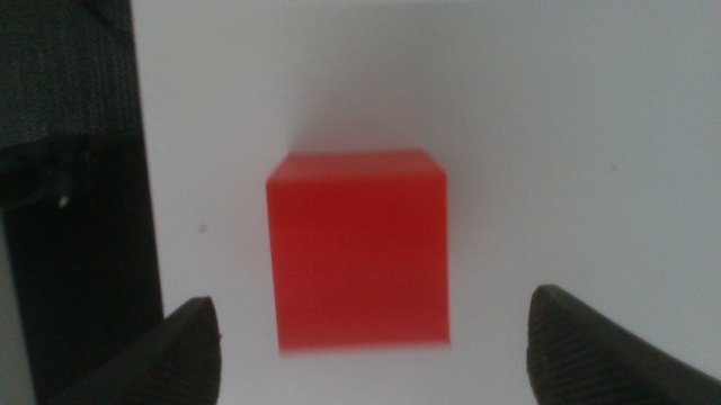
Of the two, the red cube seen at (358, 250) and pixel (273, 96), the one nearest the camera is the red cube seen at (358, 250).
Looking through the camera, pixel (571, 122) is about 19 centimetres away.
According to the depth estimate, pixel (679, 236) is 20 centimetres from the camera.
